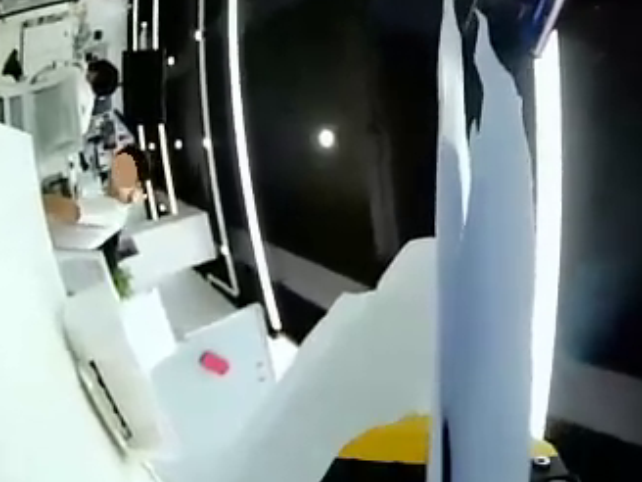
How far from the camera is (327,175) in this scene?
138.09 inches

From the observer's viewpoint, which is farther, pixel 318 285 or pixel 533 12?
pixel 318 285

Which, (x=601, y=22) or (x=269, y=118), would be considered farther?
(x=269, y=118)

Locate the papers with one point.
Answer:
[484,245]

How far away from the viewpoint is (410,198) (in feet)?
9.418

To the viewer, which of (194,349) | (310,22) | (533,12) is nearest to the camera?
(533,12)

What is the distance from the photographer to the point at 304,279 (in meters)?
4.285

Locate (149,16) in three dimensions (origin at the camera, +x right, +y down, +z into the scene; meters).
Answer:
(-3.485, -3.965, 6.426)

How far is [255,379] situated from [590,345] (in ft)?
5.997

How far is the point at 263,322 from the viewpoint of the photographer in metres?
1.466

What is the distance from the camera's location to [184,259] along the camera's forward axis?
236.73 inches

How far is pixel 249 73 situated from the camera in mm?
4106

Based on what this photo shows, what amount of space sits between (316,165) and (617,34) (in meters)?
2.641

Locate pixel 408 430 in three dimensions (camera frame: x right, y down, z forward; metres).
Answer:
(0.019, 0.047, 0.092)

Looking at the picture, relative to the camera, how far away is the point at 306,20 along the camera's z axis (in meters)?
3.194

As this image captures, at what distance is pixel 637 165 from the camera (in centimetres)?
149.2

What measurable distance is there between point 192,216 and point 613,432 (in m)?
5.728

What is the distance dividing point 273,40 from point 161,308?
321.4cm
